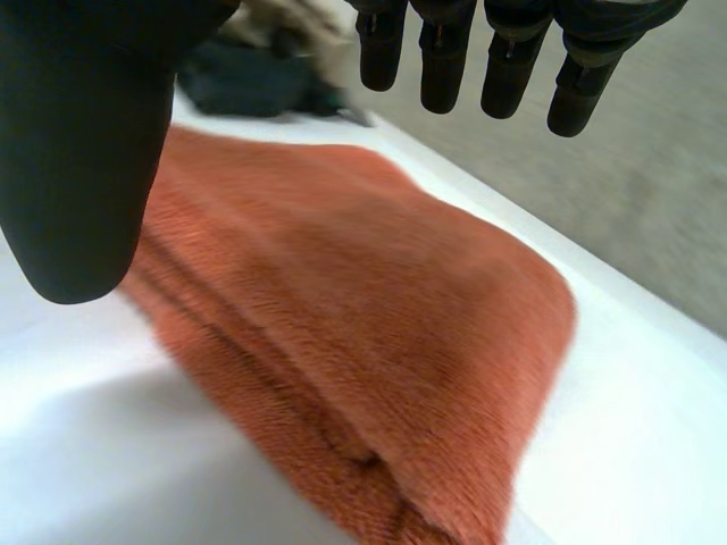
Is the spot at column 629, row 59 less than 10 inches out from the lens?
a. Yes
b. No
b
